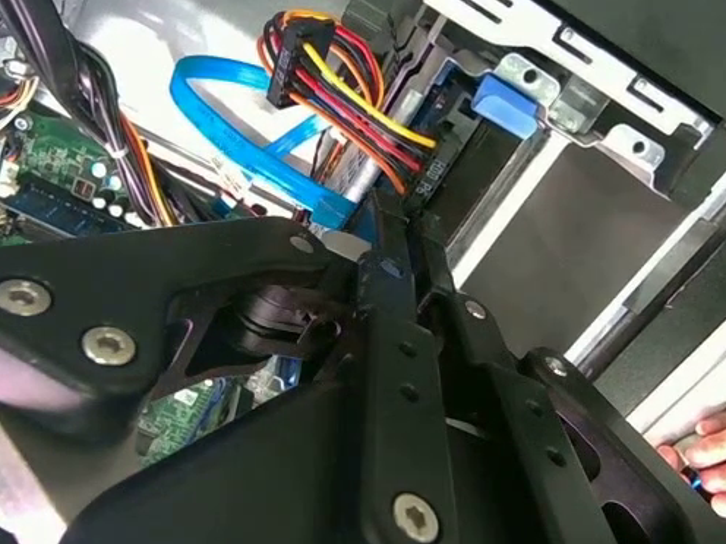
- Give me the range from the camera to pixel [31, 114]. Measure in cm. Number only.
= 29.0
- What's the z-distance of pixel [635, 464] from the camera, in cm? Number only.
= 10.3
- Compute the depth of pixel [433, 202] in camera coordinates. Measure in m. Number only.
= 0.167
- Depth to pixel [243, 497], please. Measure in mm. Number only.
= 67
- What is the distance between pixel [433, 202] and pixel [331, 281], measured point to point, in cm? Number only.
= 6.0
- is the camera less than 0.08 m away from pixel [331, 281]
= no
